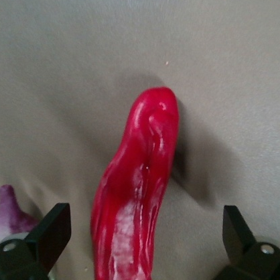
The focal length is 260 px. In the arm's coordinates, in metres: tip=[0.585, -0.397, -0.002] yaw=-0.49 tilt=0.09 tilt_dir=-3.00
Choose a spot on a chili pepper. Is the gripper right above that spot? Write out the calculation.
Chili pepper: at (136, 183)
Where the gripper would land: (147, 220)
Offset right in the image: about -0.001 m
Offset up in the image: about 0.036 m
Image right, in the arm's axes = (cos(yaw), sin(yaw)) = (cos(-0.49), sin(-0.49)) = (0.882, -0.471)
Image up, in the arm's axes = (-sin(yaw), cos(yaw)) = (0.471, 0.882)
Move = offset right * image right + offset up * image up = -0.001 * (0.882, -0.471) + 0.036 * (0.471, 0.882) = (0.016, 0.032) m
New position = tip + move = (0.585, -0.397) + (0.016, 0.032) = (0.601, -0.365) m
Distance to move = sqrt(0.016^2 + 0.032^2) = 0.036 m
Lined up (within 0.02 m)? 0.036 >= 0.02, so no
